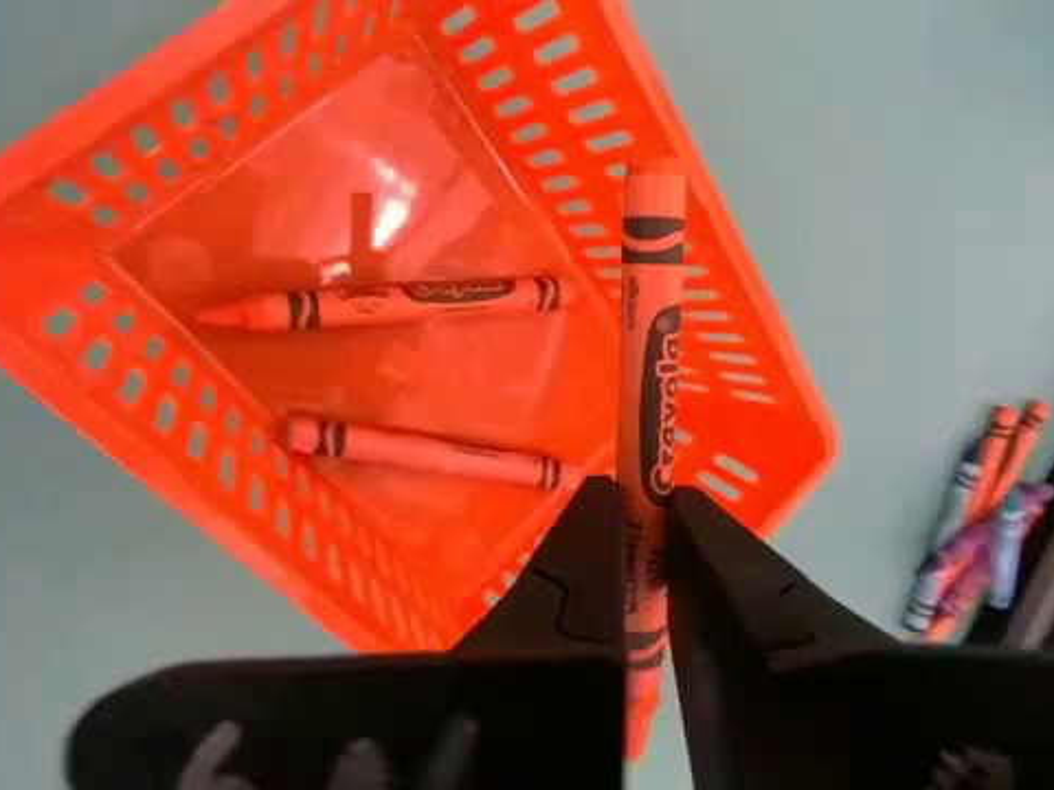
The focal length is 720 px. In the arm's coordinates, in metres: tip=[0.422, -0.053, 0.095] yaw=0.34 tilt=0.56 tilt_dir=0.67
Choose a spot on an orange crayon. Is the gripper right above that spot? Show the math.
Orange crayon: at (648, 352)
Spot straight below the gripper: (434, 413)
Gap right in the picture ≈ -0.002 m
Gap up in the picture ≈ 0.026 m
Picture right, in the arm's axes = (cos(yaw), sin(yaw)) = (cos(0.34), sin(0.34)) = (0.943, 0.333)
Picture up, in the arm's axes = (-sin(yaw), cos(yaw)) = (-0.333, 0.943)
Move = gap right * picture right + gap up * picture up = -0.002 * (0.943, 0.333) + 0.026 * (-0.333, 0.943) = (-0.011, 0.024) m
Target = tip + move = (0.422, -0.053) + (-0.011, 0.024) = (0.411, -0.029) m
Distance to move = sqrt((-0.011)^2 + 0.024^2) = 0.026 m
Lined up (within 0.02 m)? 0.026 >= 0.02, so no
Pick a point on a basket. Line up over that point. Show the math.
Basket: at (86, 330)
Spot straight below the gripper: (434, 413)
Gap right in the picture ≈ -0.072 m
Gap up in the picture ≈ 0.028 m
Picture right, in the arm's axes = (cos(yaw), sin(yaw)) = (cos(0.34), sin(0.34)) = (0.943, 0.333)
Picture up, in the arm's axes = (-sin(yaw), cos(yaw)) = (-0.333, 0.943)
Move = gap right * picture right + gap up * picture up = -0.072 * (0.943, 0.333) + 0.028 * (-0.333, 0.943) = (-0.077, 0.002) m
Target = tip + move = (0.422, -0.053) + (-0.077, 0.002) = (0.345, -0.051) m
Distance to move = sqrt((-0.077)^2 + 0.002^2) = 0.077 m
Lined up before the move (within 0.02 m)? 0.077 >= 0.02, so no
